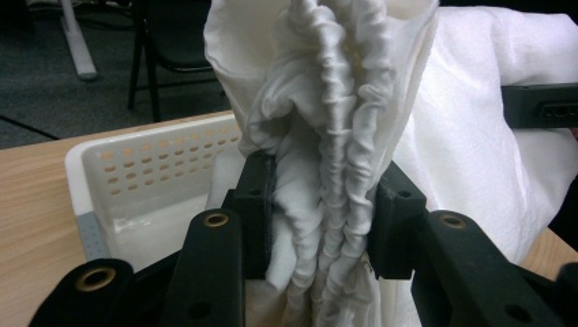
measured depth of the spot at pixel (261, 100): 89mm.
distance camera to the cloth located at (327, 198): 83mm.
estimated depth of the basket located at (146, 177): 282mm.
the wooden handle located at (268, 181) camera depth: Wooden handle not visible.
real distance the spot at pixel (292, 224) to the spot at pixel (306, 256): 10mm.
